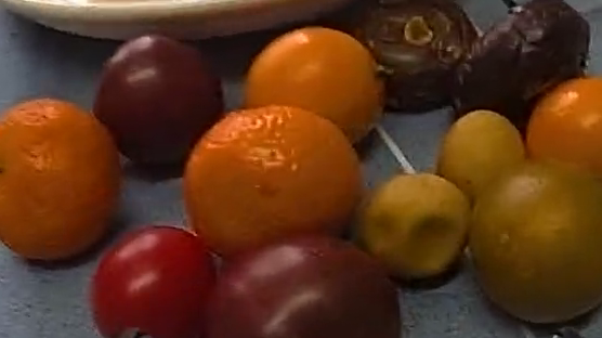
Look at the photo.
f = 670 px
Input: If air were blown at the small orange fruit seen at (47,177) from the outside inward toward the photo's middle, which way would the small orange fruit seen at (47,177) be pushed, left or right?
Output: Right
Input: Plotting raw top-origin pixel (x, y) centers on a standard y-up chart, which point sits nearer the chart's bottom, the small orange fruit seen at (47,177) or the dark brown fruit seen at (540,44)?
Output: The dark brown fruit
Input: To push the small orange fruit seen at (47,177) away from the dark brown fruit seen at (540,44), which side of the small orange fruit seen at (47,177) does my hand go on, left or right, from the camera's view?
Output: Right
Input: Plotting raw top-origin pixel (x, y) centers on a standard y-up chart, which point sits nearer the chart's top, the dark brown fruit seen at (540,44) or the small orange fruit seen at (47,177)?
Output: The small orange fruit
